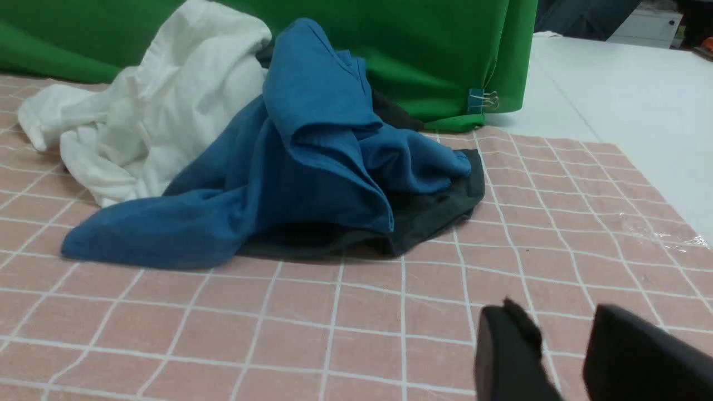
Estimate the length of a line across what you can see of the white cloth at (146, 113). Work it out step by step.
Real size ≈ 22.3 cm
Opposite edges: (65, 164), (270, 37)
Apparent size = √((270 - 65)² + (164 - 37)²) = 241 px
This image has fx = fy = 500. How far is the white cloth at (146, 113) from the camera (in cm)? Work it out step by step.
Distance from the camera = focal length × real size / apparent size = 500 × 22.3 / 241 = 46.3 cm
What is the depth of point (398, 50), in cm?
64.5
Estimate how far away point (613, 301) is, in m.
0.395
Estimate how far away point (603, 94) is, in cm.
84.1
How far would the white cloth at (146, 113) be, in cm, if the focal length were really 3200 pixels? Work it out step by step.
Distance from the camera = focal length × real size / apparent size = 3200 × 22.3 / 241 = 296.1 cm
